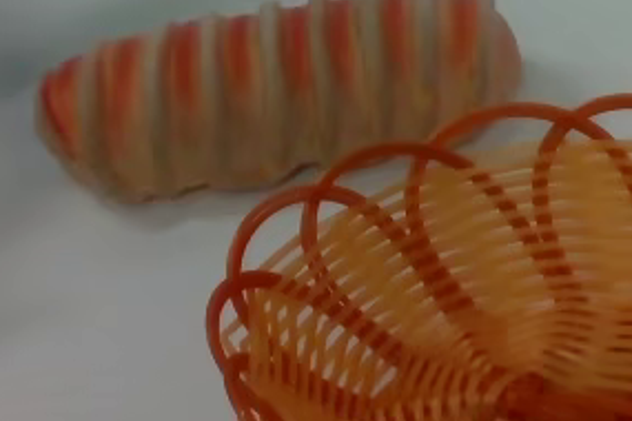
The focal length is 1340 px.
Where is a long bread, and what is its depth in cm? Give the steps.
Location: (287, 74)
Edge pixels: (45, 143), (515, 40)
Size in pixels = sqrt((515 - 45)^2 + (143 - 40)^2) = 481 px
Physical size ≈ 14.9 cm
Depth = focal length * physical size / size in pixels = 1340 * 14.9 / 481 = 41.5 cm
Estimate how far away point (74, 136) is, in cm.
40.7
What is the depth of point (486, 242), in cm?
35.1
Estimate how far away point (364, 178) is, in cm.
40.5
